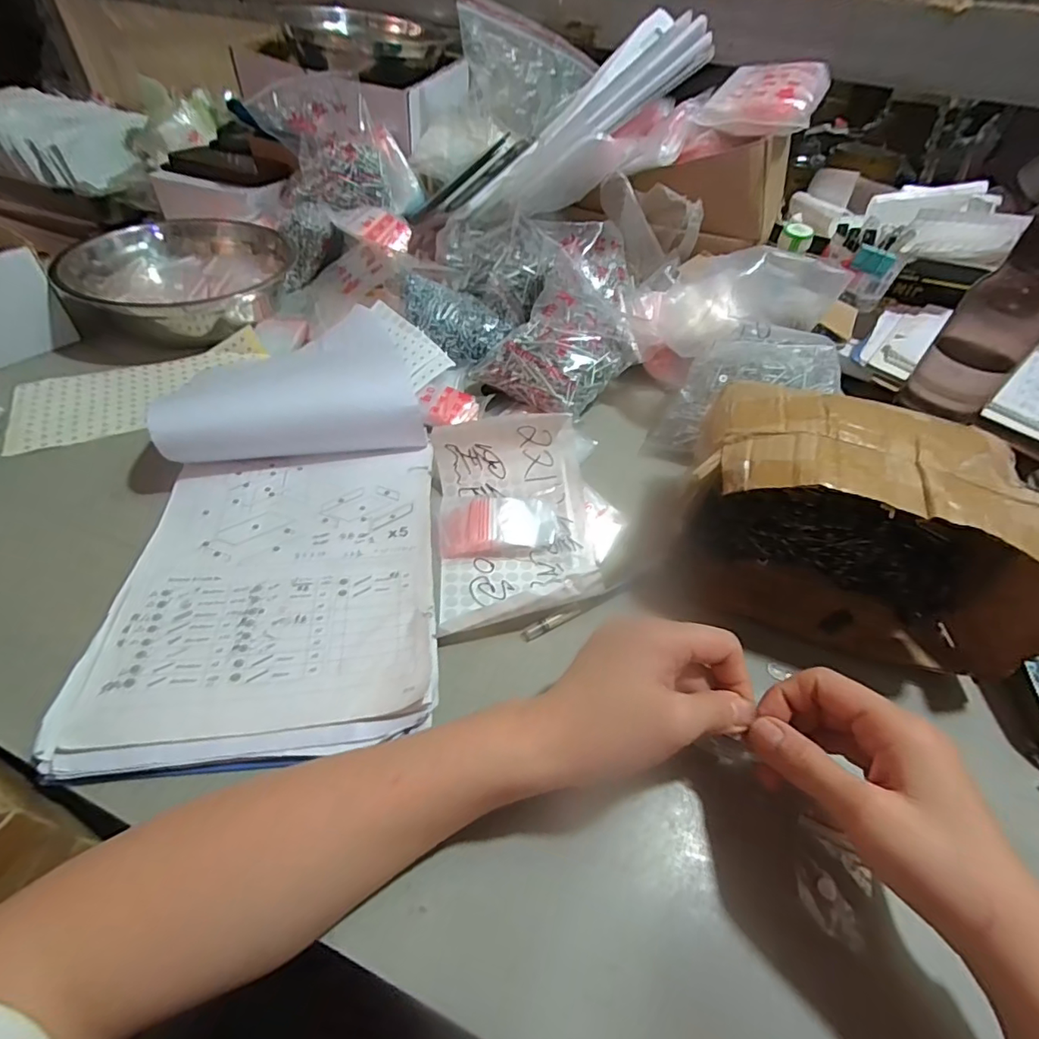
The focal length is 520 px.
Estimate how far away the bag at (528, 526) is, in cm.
41.9
